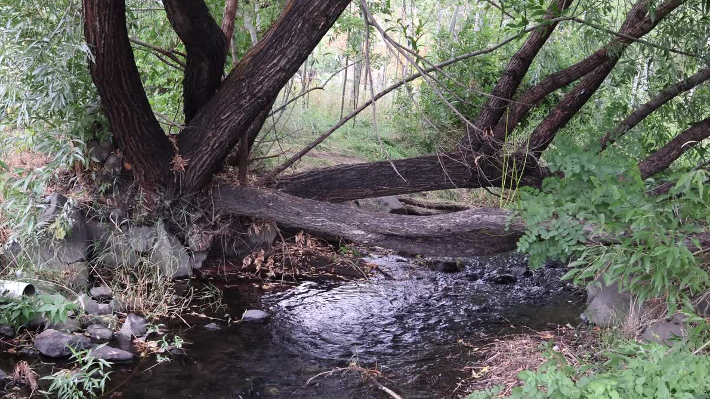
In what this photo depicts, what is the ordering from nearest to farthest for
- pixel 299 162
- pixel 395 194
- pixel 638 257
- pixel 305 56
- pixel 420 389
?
pixel 638 257, pixel 420 389, pixel 305 56, pixel 395 194, pixel 299 162

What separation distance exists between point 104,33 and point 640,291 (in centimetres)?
355

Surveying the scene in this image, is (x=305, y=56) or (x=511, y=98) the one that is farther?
(x=511, y=98)

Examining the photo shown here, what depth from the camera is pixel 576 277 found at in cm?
320

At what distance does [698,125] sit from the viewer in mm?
4651

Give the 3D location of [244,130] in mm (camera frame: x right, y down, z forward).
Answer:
(-853, -533, 4481)

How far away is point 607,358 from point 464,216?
1.34 m

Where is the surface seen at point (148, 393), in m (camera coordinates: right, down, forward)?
(-1.11, 1.05, 3.12)

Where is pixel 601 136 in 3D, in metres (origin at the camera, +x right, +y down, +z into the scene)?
(1.95, -0.50, 4.62)

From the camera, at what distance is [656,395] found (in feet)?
7.81

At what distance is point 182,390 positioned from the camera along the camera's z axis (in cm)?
320

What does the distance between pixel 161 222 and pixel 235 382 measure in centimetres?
185

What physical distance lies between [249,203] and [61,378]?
7.40 ft

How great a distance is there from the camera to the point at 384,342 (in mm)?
4073

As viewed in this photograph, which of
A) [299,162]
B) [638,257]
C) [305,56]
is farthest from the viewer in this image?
[299,162]

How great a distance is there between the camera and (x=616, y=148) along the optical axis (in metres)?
4.38

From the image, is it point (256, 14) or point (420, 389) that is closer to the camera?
point (420, 389)

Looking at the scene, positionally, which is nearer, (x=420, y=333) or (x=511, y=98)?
(x=420, y=333)

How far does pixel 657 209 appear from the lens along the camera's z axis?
9.74 feet

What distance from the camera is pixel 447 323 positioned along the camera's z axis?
4.44 metres

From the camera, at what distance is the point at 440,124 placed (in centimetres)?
846

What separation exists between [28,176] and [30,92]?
1.84 ft

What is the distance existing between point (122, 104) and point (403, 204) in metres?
3.81
